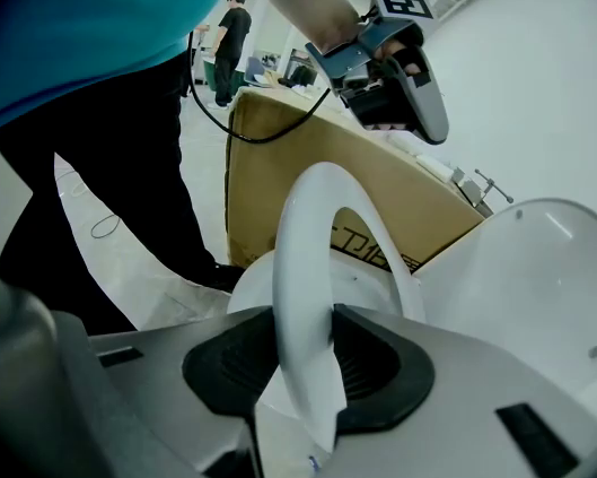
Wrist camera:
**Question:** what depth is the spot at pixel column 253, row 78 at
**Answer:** Approx. 220.0 centimetres

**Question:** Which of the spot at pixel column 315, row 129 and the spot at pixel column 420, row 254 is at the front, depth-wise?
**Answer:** The spot at pixel column 315, row 129

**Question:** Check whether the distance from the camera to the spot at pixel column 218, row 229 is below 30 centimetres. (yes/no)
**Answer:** No

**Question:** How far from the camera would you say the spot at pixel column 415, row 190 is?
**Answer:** Approx. 27.5 centimetres

